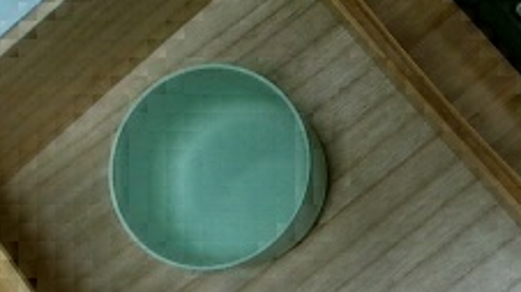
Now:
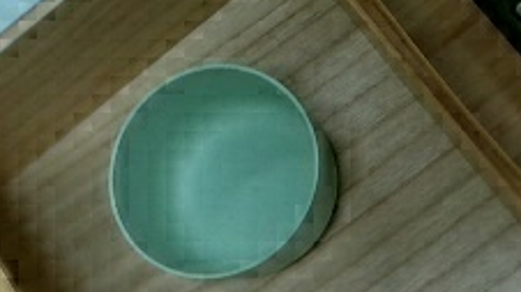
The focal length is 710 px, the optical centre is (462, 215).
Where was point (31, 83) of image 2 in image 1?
[26, 89]
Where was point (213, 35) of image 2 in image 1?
[198, 34]
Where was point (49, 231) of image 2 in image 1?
[50, 229]
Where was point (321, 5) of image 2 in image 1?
[302, 2]
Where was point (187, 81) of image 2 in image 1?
[179, 82]
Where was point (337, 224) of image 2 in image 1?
[329, 212]
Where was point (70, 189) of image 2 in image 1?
[67, 189]
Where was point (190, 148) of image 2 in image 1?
[183, 145]
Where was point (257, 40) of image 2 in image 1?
[241, 37]
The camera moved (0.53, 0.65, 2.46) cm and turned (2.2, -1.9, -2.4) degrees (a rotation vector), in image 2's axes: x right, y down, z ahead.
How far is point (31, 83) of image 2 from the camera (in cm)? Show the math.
Match in image 1: (26, 89)
Lens distortion: small
Without the rotation = (26, 89) rotated by (-2.2, 1.9, 2.4) degrees = (65, 102)
Disparity in x = 65 - 31 = 34 px
Pixels from centre = 65 - 462 = -397 px
Depth = (focal length * move right - pixels from centre * move ahead) / disparity = (710 * 0.53 - (-397) * 2.46) / 34 = (376.3 - (-976.62)) / 34 = 1352.92 / 34 = 39.8 cm
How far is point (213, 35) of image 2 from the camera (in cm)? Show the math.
Match in image 1: (198, 34)
Lens distortion: small
Without the rotation = (198, 34) rotated by (-2.2, 1.9, 2.4) degrees = (234, 55)
Disparity in x = 234 - 213 = 21 px
Pixels from centre = 234 - 462 = -228 px
Depth = (focal length * move right - pixels from centre * move ahead) / disparity = (710 * 0.53 - (-228) * 2.46) / 21 = (376.3 - (-560.88)) / 21 = 937.18 / 21 = 44.6 cm
